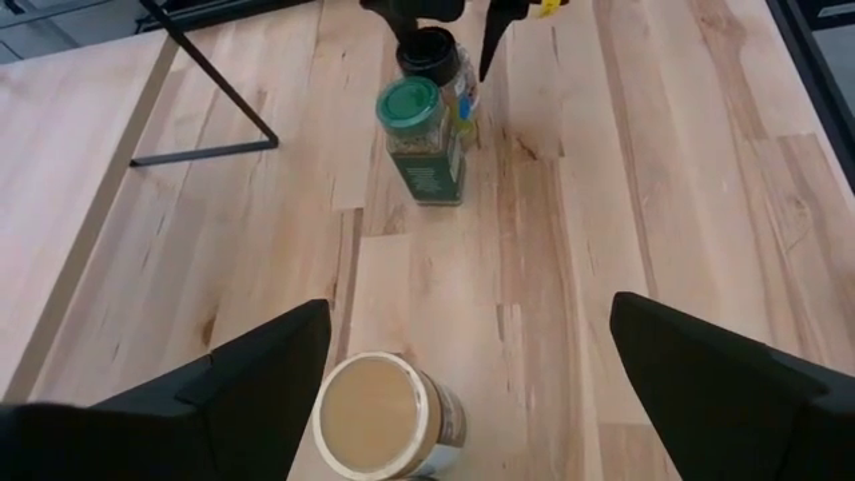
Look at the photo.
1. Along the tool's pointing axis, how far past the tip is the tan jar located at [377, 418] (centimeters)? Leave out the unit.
6.5
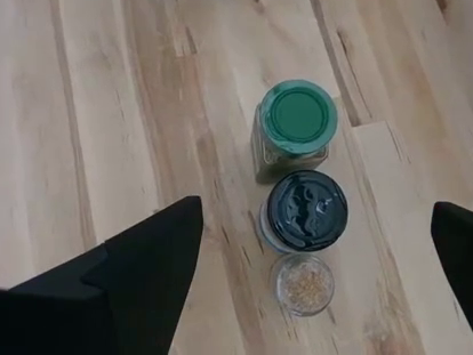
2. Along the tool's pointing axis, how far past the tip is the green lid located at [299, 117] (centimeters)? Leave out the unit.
10.9
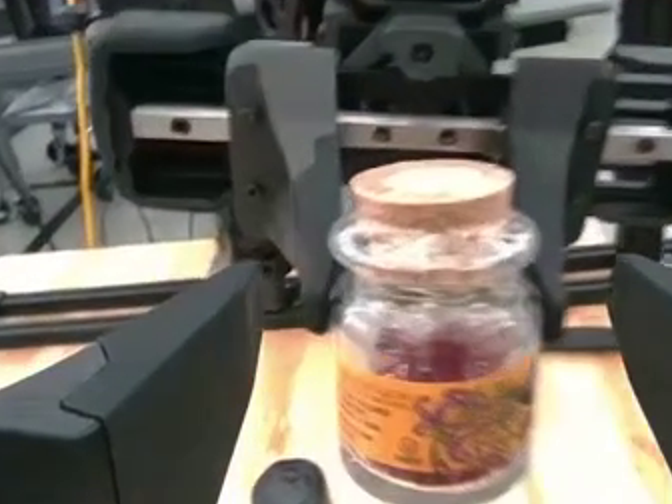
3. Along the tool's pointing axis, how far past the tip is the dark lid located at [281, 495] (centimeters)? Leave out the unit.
18.6
